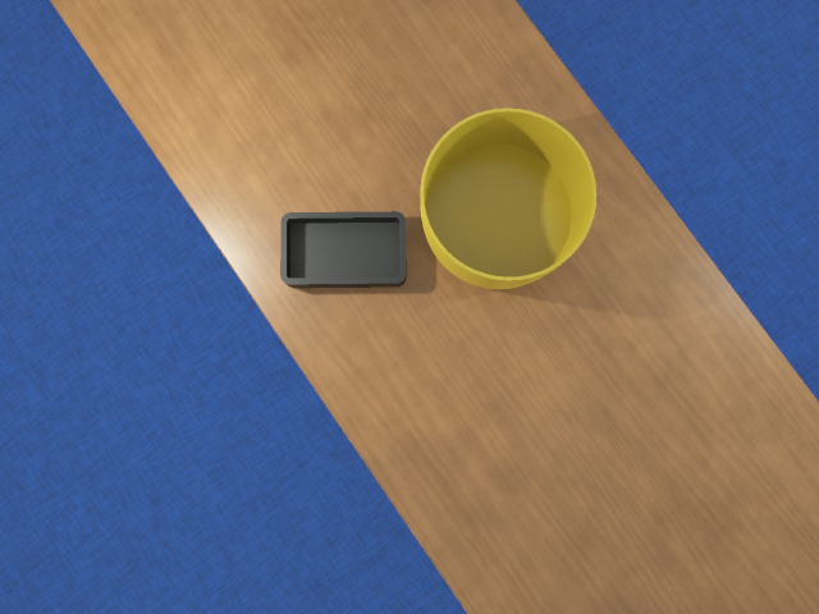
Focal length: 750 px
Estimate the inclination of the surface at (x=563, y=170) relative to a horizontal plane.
About 85 degrees.

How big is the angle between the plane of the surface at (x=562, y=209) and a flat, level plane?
About 0 degrees.

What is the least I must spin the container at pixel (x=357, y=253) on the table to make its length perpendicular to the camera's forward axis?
About 1 degree.

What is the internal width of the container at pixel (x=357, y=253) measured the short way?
About 3 inches.

